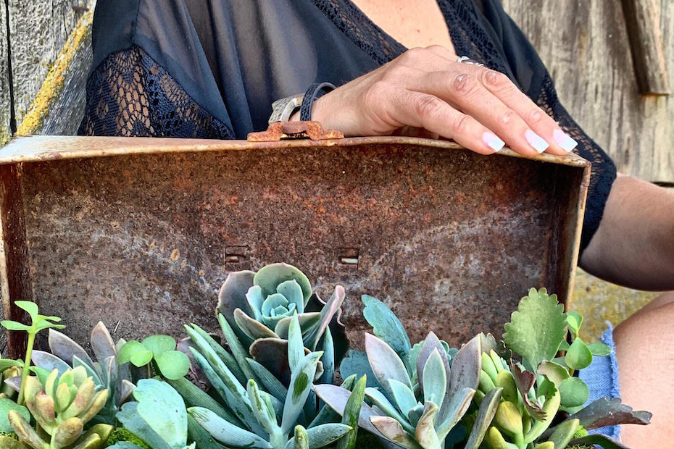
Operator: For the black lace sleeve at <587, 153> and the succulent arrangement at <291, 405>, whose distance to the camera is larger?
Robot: The black lace sleeve is farther.
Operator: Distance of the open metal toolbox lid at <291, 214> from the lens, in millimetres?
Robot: About 691 millimetres.
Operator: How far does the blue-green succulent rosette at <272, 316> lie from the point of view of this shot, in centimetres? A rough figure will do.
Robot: 55 centimetres from the camera.
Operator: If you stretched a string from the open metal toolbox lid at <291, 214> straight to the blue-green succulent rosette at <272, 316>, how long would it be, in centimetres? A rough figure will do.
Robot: Around 15 centimetres, point to point.
